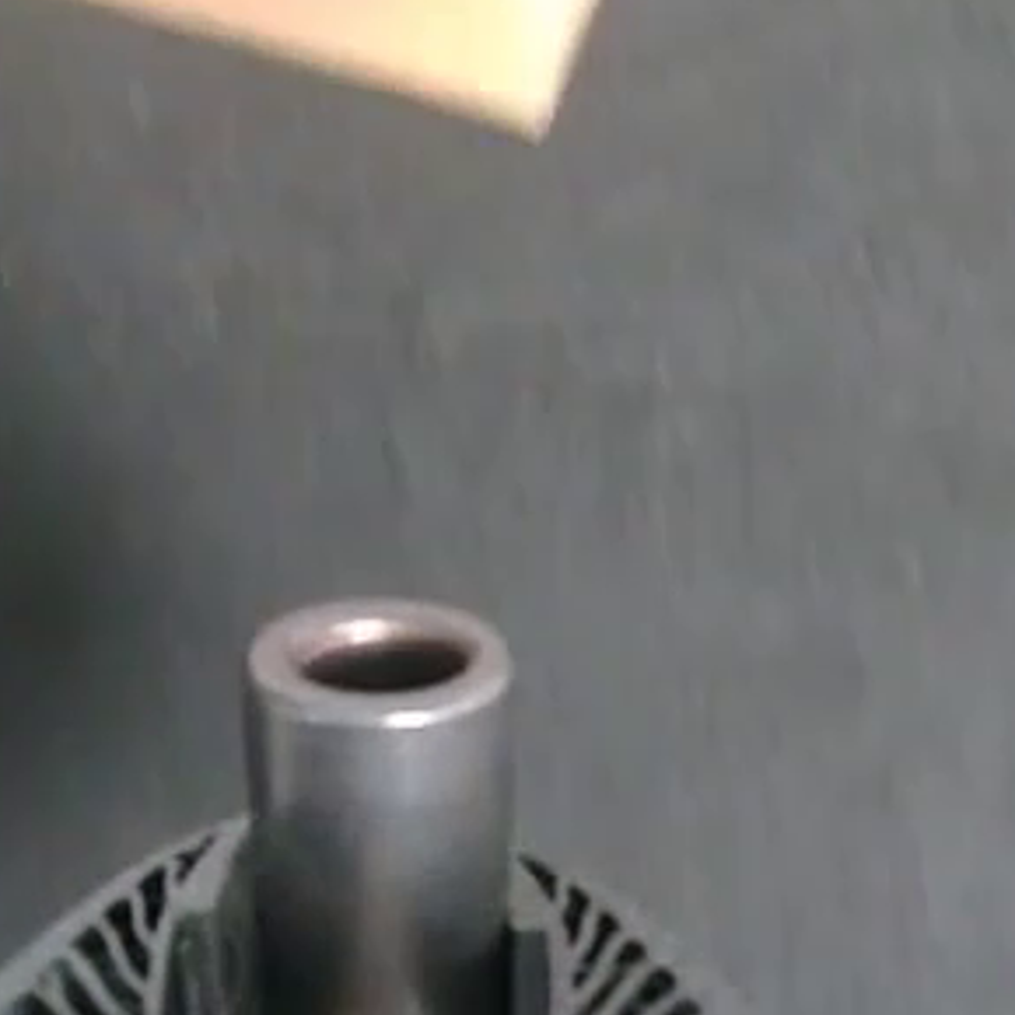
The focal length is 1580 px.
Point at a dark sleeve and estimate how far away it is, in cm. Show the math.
Position in the image: (379, 841)
Edges: (242, 859), (511, 878)
Apparent span = sqrt((511 - 242)**2 + (878 - 859)**2) = 270 px
Real span ~ 2.1 cm
Distance = focal length * real span / apparent span = 1580 * 2.1 / 270 = 12.3 cm
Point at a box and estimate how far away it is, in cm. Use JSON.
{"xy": [355, 1], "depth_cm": 25.6}
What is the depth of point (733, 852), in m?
0.240
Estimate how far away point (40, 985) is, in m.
0.109
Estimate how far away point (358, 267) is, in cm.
27.0
